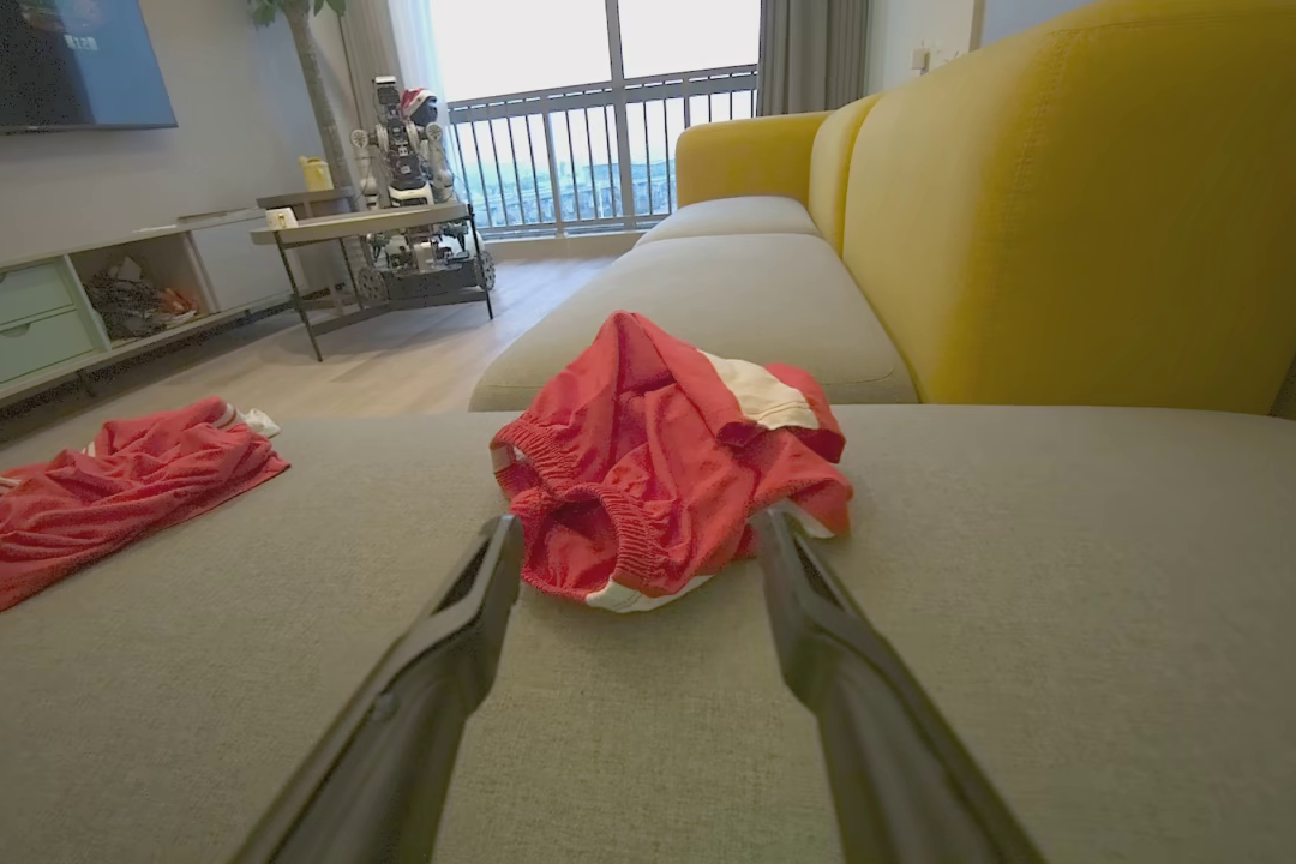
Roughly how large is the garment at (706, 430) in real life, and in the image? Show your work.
Actual size: about 19.3 cm
Edges: (511, 509), (818, 386)
Apparent size = sqrt((818 - 511)^2 + (509 - 386)^2) = 331 px
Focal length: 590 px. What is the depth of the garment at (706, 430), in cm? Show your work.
Depth = focal length * actual size / apparent size = 590 * 19.3 / 331 = 34.4 cm
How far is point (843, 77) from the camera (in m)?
3.13
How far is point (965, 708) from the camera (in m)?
0.23
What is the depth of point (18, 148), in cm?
199.2
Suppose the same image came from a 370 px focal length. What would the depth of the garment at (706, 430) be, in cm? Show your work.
Depth = focal length * actual size / apparent size = 370 * 19.3 / 331 = 21.6 cm
